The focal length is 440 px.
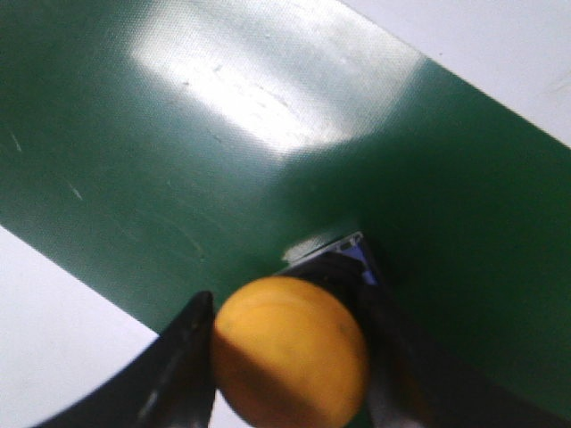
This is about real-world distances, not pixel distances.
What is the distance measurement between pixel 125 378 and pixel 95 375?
0.22 m

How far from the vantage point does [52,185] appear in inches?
7.19

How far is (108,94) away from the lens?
0.18m

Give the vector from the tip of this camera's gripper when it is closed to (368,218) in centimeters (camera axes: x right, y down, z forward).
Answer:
(3.0, -2.6, 5.3)

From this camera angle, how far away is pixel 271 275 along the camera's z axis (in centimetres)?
17.5

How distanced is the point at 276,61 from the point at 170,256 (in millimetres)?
88

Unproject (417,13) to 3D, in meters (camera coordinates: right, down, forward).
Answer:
(0.068, -0.095, 0.222)

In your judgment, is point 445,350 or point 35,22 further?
point 35,22

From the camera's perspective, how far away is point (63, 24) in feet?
0.58

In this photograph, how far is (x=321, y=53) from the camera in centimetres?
16.7

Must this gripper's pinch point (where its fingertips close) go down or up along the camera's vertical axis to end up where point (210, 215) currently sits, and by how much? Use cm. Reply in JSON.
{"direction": "up", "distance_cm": 2.7}

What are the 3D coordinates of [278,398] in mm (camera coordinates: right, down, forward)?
(-1, 41, 92)

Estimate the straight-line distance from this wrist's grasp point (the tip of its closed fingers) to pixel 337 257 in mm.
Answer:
33

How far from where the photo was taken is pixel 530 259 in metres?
0.16

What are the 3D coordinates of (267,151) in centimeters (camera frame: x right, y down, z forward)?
(-0.6, -2.1, 17.2)

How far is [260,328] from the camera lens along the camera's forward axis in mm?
96

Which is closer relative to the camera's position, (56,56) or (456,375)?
(456,375)

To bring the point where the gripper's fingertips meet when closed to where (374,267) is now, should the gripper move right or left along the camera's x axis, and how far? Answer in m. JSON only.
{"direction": "right", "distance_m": 0.028}

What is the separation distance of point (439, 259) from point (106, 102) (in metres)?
0.14

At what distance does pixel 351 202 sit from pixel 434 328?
58mm

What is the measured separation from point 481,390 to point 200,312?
58 millimetres

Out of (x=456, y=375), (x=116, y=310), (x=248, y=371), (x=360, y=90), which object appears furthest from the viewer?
(x=116, y=310)

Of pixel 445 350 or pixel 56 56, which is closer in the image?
pixel 445 350

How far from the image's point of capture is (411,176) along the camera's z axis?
0.546 ft

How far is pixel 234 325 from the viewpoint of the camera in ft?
0.32

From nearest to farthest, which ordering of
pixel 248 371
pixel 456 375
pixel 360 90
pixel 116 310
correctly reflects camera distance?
pixel 456 375, pixel 248 371, pixel 360 90, pixel 116 310

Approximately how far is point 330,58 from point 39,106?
0.391 ft
